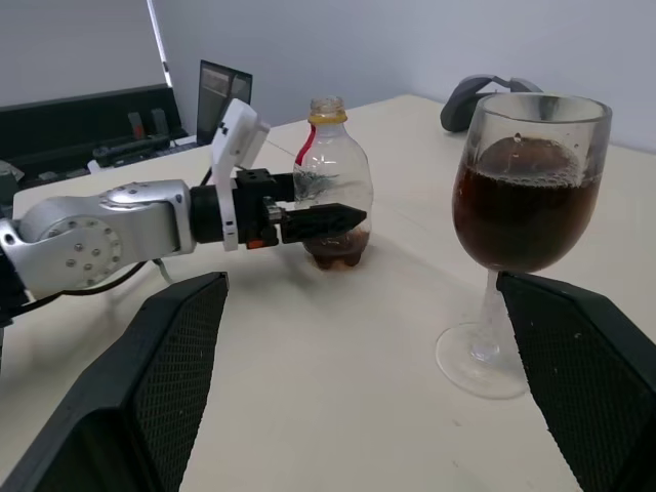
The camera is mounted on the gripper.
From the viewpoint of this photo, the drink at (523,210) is 7 inches away.
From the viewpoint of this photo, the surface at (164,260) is 15 inches away.
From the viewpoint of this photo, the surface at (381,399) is 10 inches away.
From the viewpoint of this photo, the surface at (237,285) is 14 inches away.
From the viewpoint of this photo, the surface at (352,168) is 13 inches away.
